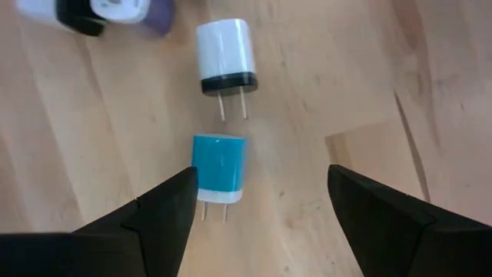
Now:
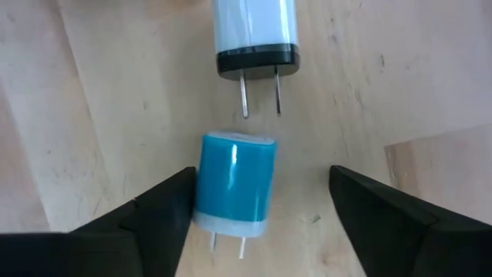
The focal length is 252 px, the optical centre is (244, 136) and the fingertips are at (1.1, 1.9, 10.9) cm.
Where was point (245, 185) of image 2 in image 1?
[225, 167]
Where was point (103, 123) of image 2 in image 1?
[122, 133]
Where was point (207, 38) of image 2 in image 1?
[194, 68]
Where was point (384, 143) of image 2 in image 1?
[324, 135]
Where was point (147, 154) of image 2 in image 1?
[155, 154]
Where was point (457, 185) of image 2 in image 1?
[378, 163]
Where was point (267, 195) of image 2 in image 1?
[241, 172]
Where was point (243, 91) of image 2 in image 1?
[221, 104]
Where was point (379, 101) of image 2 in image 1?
[318, 106]
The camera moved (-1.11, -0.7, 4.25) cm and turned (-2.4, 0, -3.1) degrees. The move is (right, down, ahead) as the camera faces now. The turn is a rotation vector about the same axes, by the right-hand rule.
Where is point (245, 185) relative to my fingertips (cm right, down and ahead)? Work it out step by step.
Match in image 1: (225, 167)
Lens distortion: small
With the camera's turn undone = (225, 167) rotated by (2.4, 0, 3.1) degrees = (224, 155)
Parallax in y = 155 − 185 = -30 px
Pixels from centre = 155 − 136 = 19 px
Depth = (focal length × move down − pixels from centre × move ahead) ÷ parallax = (252 × (-0.7) − 19 × 4.25) ÷ (-30) = (-176.4 − 80.75) ÷ (-30) = -257.15 ÷ (-30) = 8.6 cm
Right of the camera = (x − centre x) × depth ÷ focal length = (245 − 244) × 8.6 ÷ 252 = 0.0 cm
Down from the camera = (y − centre y) × depth ÷ focal length = (185 − 136) × 8.6 ÷ 252 = 1.7 cm
From the fingertips = (right, down, depth) − fingertips = (0.0, 1.7, 8.6) − (1.1, 1.9, 10.9) = (-1.1, -0.2, -2.3) cm
Between the fingers? yes
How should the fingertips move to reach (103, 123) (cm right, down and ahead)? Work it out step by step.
Match in image 1: (122, 133)
Lens distortion: small
With the camera's turn undone = (122, 133) rotated by (2.4, 0, 3.1) degrees = (122, 116)
Parallax in x = 122 − 103 = 19 px
Pixels from centre = 122 − 244 = -122 px
Depth = (focal length × move right − pixels from centre × move ahead) ÷ parallax = (252 × (-1.11) − (-122) × 4.25) ÷ 19 = (-279.72 − (-518.5)) ÷ 19 = 238.78 ÷ 19 = 12.6 cm
Right of the camera = (x − centre x) × depth ÷ focal length = (103 − 244) × 12.6 ÷ 252 = -7.0 cm
Down from the camera = (y − centre y) × depth ÷ focal length = (123 − 136) × 12.6 ÷ 252 = -0.6 cm
From the fingertips = (right, down, depth) − fingertips = (-7.0, -0.6, 12.6) − (1.1, 1.9, 10.9) = (-8.1, -2.5, 1.7) cm
Between the fingers? no
